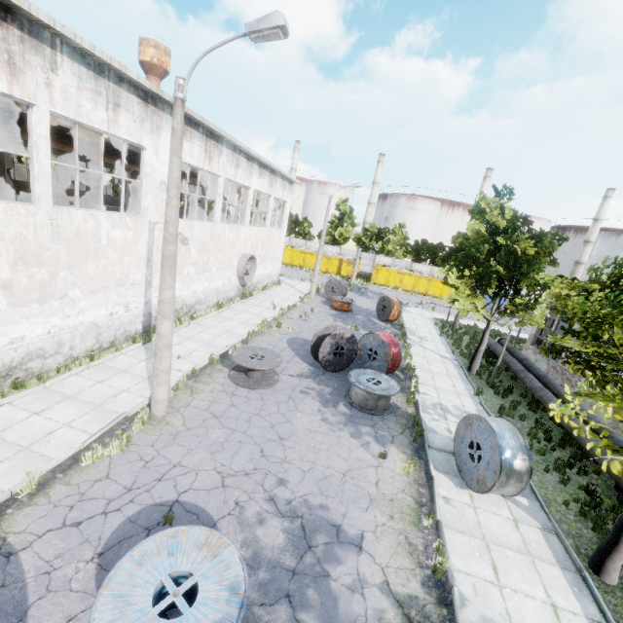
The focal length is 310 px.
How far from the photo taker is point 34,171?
347 inches

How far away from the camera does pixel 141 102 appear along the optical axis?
11.5m

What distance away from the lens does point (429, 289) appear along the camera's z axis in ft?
138

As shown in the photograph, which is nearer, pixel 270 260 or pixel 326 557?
pixel 326 557

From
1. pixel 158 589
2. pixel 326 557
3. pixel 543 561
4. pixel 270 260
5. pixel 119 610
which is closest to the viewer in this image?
pixel 119 610

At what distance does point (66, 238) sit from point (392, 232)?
1843 inches

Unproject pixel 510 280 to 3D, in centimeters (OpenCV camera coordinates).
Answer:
(948, -146, 1484)

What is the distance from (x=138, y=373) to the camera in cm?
1145

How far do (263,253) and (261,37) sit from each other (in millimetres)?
20078

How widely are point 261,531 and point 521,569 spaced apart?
5.76m

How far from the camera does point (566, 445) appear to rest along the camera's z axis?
11781 mm

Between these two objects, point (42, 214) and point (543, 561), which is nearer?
point (543, 561)

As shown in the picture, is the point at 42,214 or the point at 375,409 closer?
the point at 42,214

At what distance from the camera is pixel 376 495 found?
8055mm

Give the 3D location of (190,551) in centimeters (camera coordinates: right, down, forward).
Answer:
(-199, 394, 512)

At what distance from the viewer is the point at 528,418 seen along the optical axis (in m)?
13.8

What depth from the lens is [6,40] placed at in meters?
7.46

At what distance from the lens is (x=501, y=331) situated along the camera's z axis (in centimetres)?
2994

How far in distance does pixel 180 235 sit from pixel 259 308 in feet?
27.1

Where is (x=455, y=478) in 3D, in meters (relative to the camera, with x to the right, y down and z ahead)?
(4.25, 4.94, 9.23)

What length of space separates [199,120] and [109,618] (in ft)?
53.7

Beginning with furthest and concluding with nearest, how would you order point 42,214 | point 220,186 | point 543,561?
point 220,186, point 42,214, point 543,561

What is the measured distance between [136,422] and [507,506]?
10.6m
